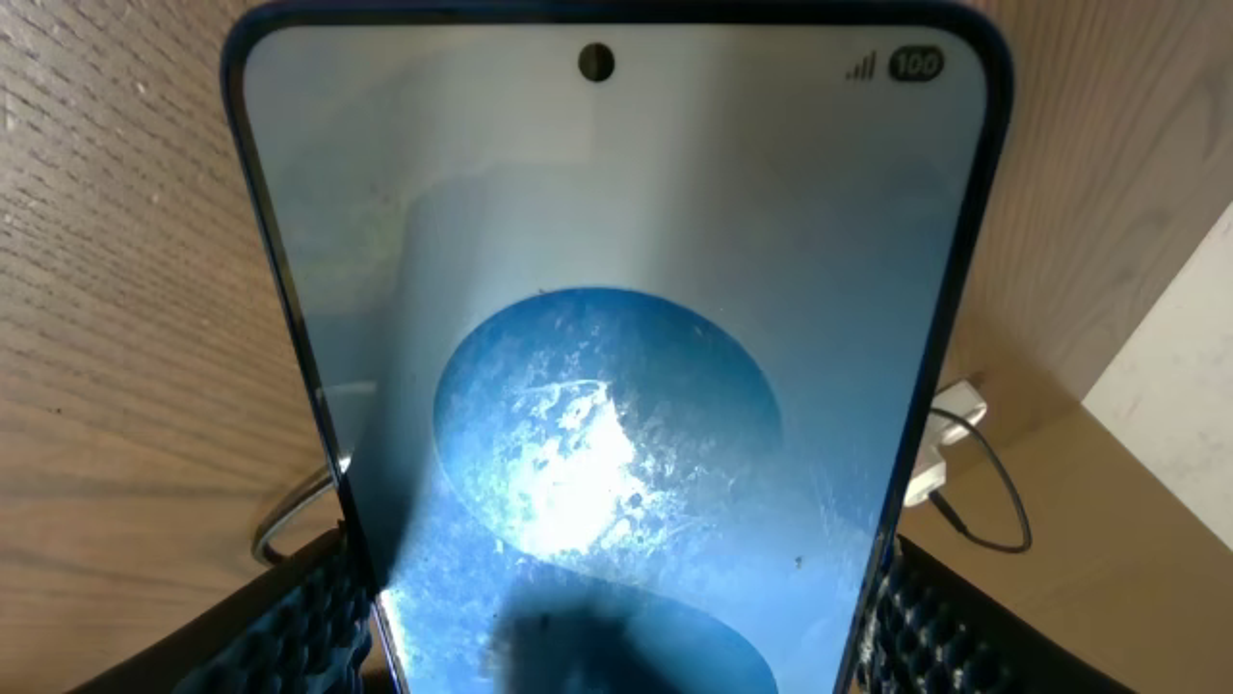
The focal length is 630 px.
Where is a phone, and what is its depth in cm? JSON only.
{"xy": [619, 211], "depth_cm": 6.8}
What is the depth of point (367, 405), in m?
0.081
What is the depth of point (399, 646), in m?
0.096
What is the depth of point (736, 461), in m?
0.081
